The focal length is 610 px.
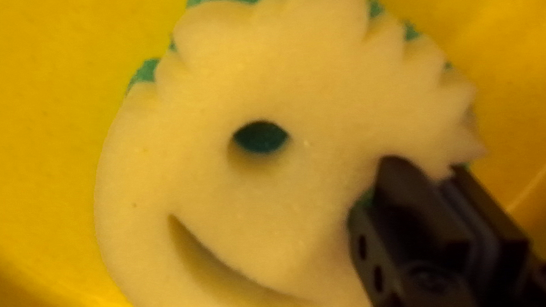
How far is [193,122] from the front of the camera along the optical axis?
0.142 metres

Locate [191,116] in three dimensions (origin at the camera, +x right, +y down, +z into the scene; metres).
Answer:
(-0.019, -0.008, 0.142)

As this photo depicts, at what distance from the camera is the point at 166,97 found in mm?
140

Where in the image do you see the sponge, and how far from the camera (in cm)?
(302,221), 15.5 cm

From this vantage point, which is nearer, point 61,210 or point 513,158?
point 61,210

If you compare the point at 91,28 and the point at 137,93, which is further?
the point at 91,28

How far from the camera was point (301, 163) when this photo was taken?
15.0 centimetres

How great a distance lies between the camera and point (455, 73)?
0.151 metres

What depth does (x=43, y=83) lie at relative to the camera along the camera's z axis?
0.171 m

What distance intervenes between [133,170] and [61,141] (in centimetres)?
4.7

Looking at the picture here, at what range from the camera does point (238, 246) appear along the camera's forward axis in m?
0.156

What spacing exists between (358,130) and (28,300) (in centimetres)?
12.3

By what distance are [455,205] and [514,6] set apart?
8.2 cm

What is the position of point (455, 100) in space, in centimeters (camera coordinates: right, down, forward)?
(4.0, -1.1, 14.8)

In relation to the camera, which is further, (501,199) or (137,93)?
(501,199)

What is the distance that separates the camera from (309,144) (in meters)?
0.148

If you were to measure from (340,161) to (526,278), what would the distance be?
0.048 metres

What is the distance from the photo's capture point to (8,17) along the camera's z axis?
0.161 meters
